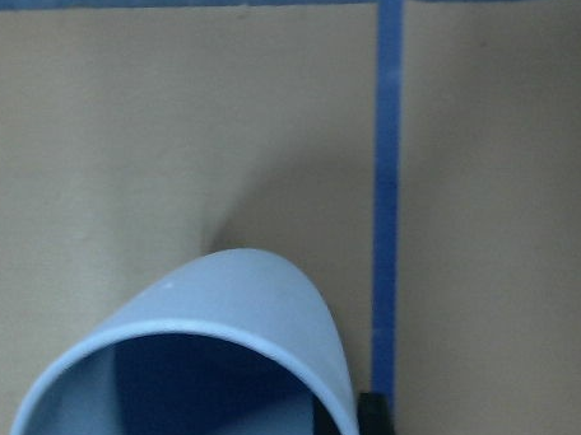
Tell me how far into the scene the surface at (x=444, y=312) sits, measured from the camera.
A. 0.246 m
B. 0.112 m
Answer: A. 0.246 m
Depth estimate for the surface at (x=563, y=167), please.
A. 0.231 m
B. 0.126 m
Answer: A. 0.231 m
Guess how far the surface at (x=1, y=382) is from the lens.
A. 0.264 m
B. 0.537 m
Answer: A. 0.264 m
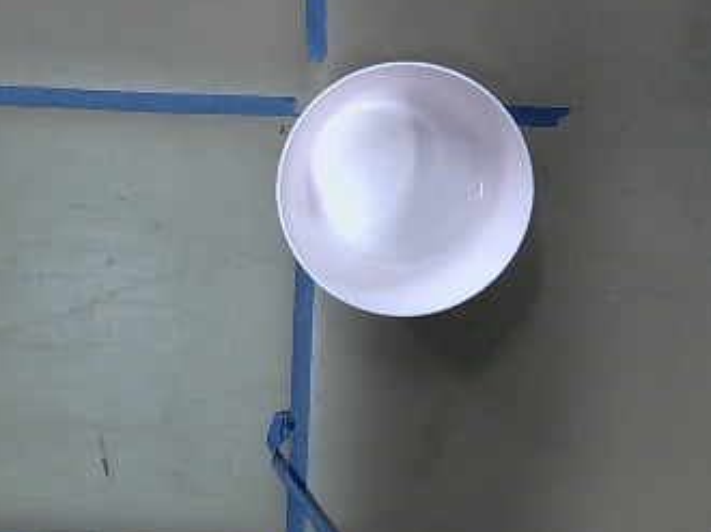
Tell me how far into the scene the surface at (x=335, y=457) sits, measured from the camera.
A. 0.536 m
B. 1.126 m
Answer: A. 0.536 m
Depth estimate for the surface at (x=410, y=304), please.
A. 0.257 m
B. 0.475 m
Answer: B. 0.475 m
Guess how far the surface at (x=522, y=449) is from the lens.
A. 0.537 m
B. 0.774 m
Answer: A. 0.537 m
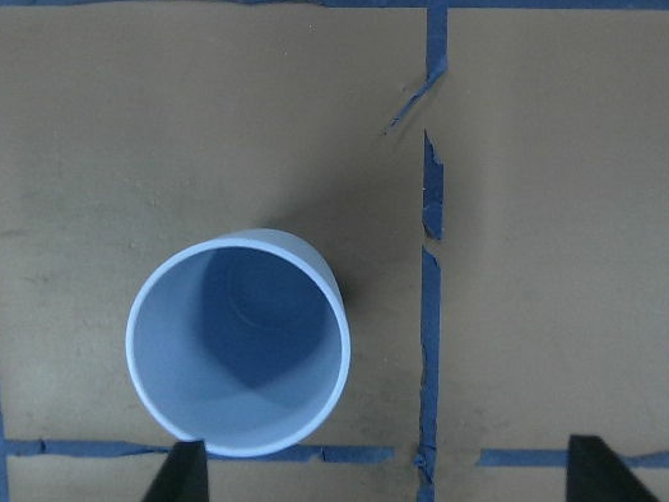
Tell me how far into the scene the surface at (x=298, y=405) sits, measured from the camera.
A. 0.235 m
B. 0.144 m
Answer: A. 0.235 m
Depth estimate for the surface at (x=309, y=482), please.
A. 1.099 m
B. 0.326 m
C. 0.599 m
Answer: B. 0.326 m
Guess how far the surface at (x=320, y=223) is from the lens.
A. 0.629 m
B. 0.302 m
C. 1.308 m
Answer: B. 0.302 m
